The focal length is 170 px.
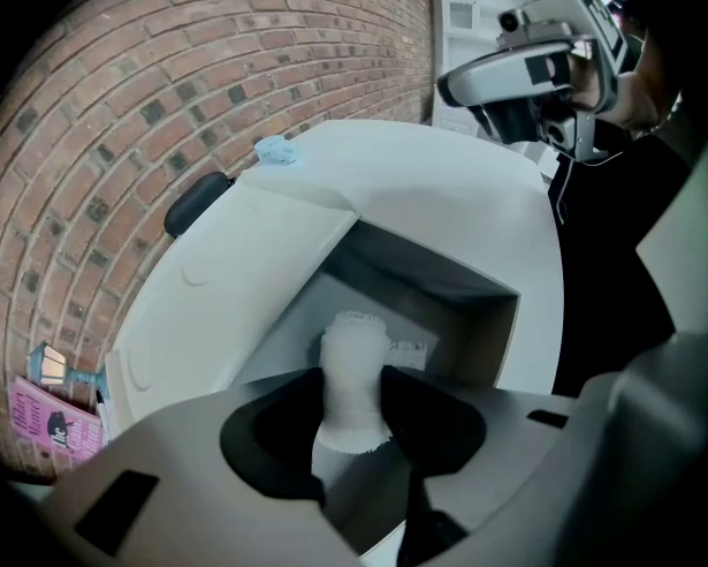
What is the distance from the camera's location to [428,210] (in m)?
0.200

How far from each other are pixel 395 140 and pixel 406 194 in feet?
0.704

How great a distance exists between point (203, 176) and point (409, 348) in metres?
0.459

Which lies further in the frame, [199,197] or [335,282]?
[199,197]

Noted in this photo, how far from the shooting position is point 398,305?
0.142 metres

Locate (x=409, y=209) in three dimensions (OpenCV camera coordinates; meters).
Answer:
(0.070, -0.094, 0.204)

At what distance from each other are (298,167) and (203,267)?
0.954 feet

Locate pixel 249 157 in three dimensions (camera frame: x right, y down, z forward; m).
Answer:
(-0.264, -0.322, 0.345)

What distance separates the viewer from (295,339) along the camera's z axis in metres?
0.138

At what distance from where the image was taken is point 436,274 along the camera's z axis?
112 mm

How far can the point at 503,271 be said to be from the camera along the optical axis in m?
0.152

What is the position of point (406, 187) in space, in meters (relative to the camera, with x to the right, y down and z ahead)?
(0.076, -0.138, 0.226)

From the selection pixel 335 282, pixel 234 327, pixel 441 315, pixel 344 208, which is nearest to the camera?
pixel 234 327

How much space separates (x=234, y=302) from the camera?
3.41 inches

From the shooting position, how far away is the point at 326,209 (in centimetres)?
11.0

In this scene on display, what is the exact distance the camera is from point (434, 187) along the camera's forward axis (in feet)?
0.726

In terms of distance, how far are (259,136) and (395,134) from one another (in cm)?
34.1

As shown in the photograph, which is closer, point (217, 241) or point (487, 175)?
point (217, 241)

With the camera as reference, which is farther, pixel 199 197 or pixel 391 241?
pixel 199 197

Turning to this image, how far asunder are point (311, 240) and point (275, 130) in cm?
51.3

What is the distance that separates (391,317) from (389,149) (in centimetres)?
33.3

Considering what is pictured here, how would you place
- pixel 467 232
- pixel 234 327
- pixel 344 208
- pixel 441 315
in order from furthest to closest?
pixel 467 232 → pixel 441 315 → pixel 344 208 → pixel 234 327

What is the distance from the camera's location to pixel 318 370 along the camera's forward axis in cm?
9.2
